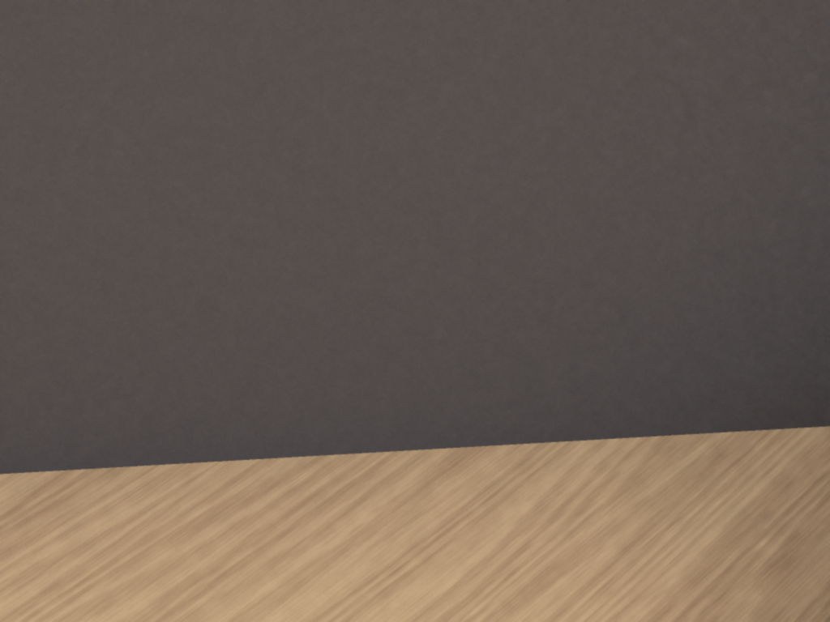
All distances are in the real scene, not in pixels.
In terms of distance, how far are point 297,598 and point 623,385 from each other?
4.71 inches

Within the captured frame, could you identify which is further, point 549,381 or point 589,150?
point 549,381

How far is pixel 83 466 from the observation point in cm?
45.5

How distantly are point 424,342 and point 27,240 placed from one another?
118mm

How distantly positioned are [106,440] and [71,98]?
13.4cm

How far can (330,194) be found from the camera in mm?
380

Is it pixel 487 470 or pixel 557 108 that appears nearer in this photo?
pixel 557 108

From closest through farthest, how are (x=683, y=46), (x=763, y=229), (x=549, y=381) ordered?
(x=683, y=46) < (x=763, y=229) < (x=549, y=381)

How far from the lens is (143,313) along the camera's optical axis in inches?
16.00

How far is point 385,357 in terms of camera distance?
43.0cm

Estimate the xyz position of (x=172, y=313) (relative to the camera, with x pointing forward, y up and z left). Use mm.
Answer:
(407, -1, 69)

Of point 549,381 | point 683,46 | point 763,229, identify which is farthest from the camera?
point 549,381

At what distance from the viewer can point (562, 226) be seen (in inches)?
15.62

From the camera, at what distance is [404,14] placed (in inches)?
13.40

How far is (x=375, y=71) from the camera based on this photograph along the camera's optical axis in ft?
1.154

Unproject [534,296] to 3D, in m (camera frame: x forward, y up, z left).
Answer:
(0.417, 0.004, -0.035)

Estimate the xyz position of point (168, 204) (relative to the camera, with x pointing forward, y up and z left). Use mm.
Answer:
(377, 28, 64)

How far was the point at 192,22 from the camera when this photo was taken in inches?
13.24

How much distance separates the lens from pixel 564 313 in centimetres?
42.3

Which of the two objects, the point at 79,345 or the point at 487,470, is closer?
the point at 79,345

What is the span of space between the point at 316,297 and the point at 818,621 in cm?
17.6

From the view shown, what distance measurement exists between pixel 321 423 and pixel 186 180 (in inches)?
4.27

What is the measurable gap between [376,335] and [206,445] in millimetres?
71
